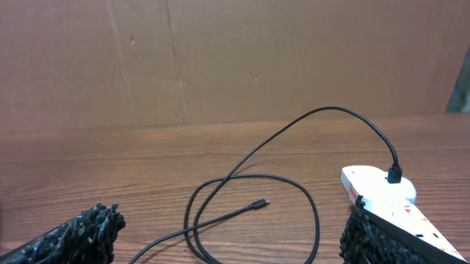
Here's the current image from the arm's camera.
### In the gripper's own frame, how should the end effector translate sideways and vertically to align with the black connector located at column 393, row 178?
Right: 7.6 in; down: 3.9 in

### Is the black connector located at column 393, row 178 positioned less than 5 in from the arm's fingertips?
No

